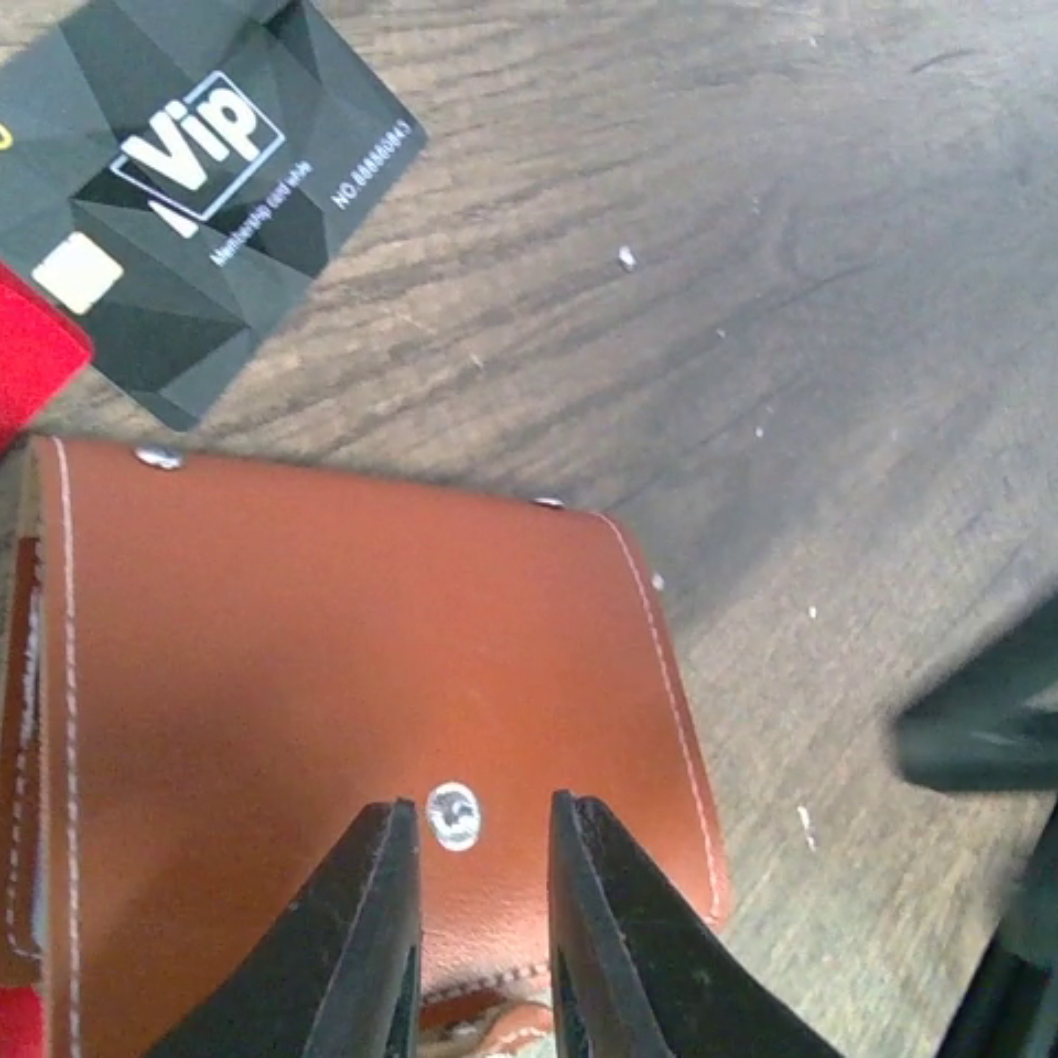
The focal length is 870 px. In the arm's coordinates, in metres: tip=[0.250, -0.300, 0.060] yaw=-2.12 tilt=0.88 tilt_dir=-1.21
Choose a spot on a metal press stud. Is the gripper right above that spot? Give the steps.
Metal press stud: pixel (455, 814)
Spot straight below the gripper: (292, 816)
Offset right in the image ≈ 0.013 m
Offset up in the image ≈ 0.001 m
Image right, in the arm's axes = (cos(yaw), sin(yaw)) = (cos(-2.12), sin(-2.12)) = (-0.522, -0.853)
Image up, in the arm's axes = (-sin(yaw), cos(yaw)) = (0.853, -0.522)
Move = offset right × image right + offset up × image up = 0.013 × (-0.522, -0.853) + 0.001 × (0.853, -0.522) = (-0.006, -0.012) m
Goal = tip + move = (0.250, -0.300) + (-0.006, -0.012) = (0.244, -0.312) m
Length of the move = √((-0.006)² + (-0.012)²) = 0.013 m
Lined up (within 0.02 m)? 0.013 < 0.02, so yes
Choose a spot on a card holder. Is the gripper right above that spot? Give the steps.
Card holder: pixel (258, 649)
Spot straight below the gripper: (292, 816)
Offset right in the image ≈ -0.014 m
Offset up in the image ≈ 0.024 m
Image right, in the arm's axes = (cos(yaw), sin(yaw)) = (cos(-2.12), sin(-2.12)) = (-0.522, -0.853)
Image up, in the arm's axes = (-sin(yaw), cos(yaw)) = (0.853, -0.522)
Move = offset right × image right + offset up × image up = -0.014 × (-0.522, -0.853) + 0.024 × (0.853, -0.522) = (0.028, -0.001) m
Goal = tip + move = (0.250, -0.300) + (0.028, -0.001) = (0.278, -0.301) m
Length of the move = √(0.028² + (-0.001)²) = 0.028 m
Lined up (within 0.02 m)? 0.028 ≥ 0.02, so no
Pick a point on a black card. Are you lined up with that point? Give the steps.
Black card: pixel (170, 164)
Spot straight below the gripper: (292, 816)
Offset right in the image ≈ -0.027 m
Offset up in the image ≈ 0.104 m
Image right, in the arm's axes = (cos(yaw), sin(yaw)) = (cos(-2.12), sin(-2.12)) = (-0.522, -0.853)
Image up, in the arm's axes = (-sin(yaw), cos(yaw)) = (0.853, -0.522)
Move = offset right × image right + offset up × image up = -0.027 × (-0.522, -0.853) + 0.104 × (0.853, -0.522) = (0.103, -0.031) m
Goal = tip + move = (0.250, -0.300) + (0.103, -0.031) = (0.353, -0.331) m
Length of the move = √(0.103² + (-0.031)²) = 0.108 m
Lined up (within 0.02 m)? 0.108 ≥ 0.02, so no
